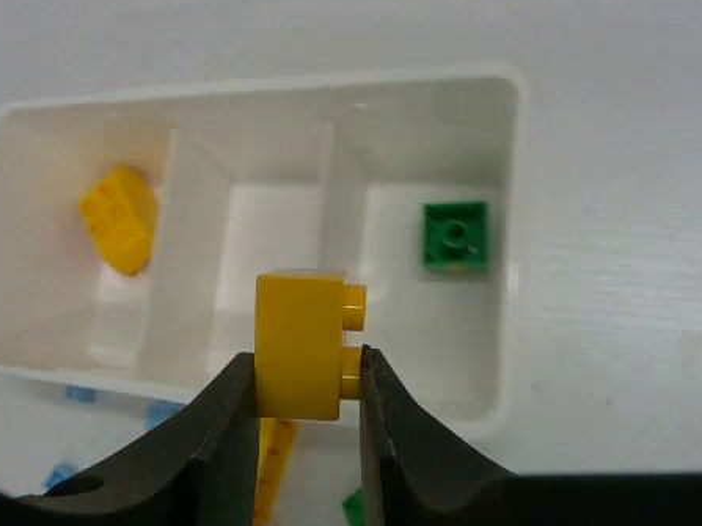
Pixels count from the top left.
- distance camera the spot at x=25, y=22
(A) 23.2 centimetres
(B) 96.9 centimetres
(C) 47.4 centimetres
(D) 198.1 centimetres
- C
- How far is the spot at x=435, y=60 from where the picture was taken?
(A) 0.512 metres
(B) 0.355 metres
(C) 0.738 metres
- B
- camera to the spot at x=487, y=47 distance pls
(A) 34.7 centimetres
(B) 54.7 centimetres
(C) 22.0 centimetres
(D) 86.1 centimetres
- A
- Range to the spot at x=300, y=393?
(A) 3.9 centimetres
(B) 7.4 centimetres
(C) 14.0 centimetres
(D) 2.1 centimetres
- C
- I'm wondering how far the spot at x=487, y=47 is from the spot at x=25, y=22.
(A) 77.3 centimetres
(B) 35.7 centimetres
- B
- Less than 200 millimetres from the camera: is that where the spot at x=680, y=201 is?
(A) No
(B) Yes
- A
